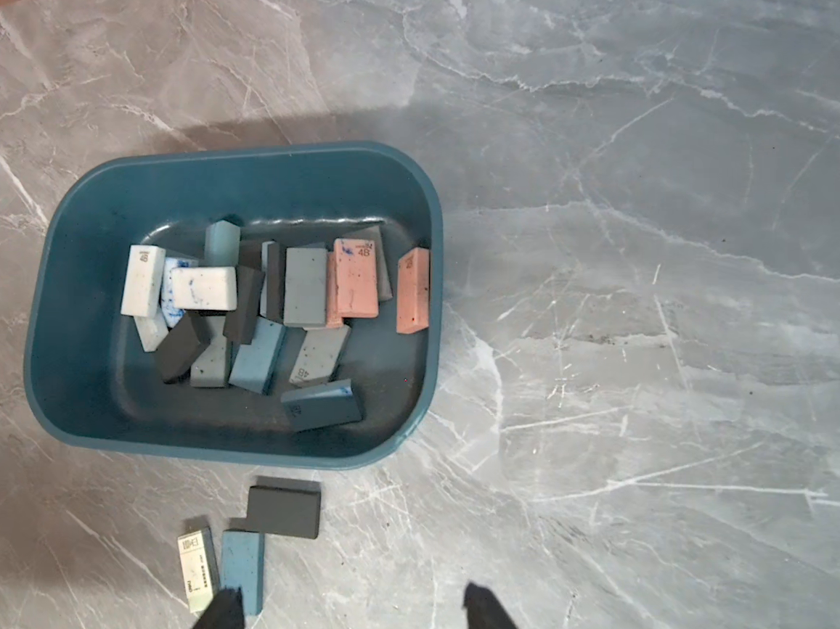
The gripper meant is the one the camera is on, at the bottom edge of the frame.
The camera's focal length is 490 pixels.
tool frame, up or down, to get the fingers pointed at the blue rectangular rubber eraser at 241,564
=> In the gripper frame, the vertical direction toward the blue rectangular rubber eraser at 241,564 is down.
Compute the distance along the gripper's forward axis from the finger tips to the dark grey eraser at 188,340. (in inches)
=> The dark grey eraser at 188,340 is 8.5 inches ahead.
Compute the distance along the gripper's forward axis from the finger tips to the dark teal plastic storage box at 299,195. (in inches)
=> The dark teal plastic storage box at 299,195 is 10.1 inches ahead.
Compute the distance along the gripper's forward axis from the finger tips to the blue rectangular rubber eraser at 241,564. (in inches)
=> The blue rectangular rubber eraser at 241,564 is 5.7 inches ahead.
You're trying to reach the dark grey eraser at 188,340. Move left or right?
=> Left!
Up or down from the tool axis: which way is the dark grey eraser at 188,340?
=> For pointing at the dark grey eraser at 188,340, the required vertical shift in the gripper's frame is down.
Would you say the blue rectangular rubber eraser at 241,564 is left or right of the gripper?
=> Left for the blue rectangular rubber eraser at 241,564.
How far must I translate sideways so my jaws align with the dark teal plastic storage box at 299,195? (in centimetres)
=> About 3.8 centimetres left, I think.
